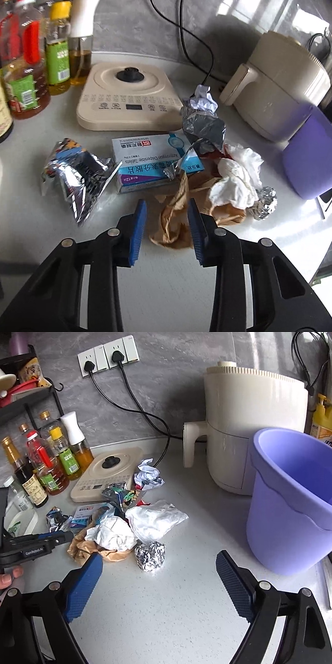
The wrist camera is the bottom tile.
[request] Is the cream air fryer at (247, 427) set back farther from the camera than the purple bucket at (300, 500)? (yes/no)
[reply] yes
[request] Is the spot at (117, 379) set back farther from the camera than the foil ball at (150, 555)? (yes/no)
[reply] yes
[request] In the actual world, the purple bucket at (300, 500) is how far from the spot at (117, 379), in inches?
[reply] 19.5
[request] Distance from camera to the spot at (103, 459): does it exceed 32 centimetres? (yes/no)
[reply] yes
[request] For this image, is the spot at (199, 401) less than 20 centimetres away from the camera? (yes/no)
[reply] no
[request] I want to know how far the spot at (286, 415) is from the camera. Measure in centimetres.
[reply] 19.1
